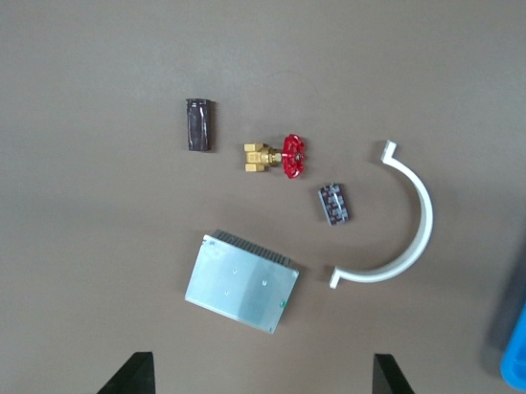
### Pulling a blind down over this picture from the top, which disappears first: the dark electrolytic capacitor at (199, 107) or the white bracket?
the dark electrolytic capacitor

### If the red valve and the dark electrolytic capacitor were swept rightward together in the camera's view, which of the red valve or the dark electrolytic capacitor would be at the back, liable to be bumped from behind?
the dark electrolytic capacitor

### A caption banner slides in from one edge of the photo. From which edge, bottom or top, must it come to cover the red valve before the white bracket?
top

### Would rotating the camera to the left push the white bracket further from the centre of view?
yes

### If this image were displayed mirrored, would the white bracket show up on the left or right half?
left

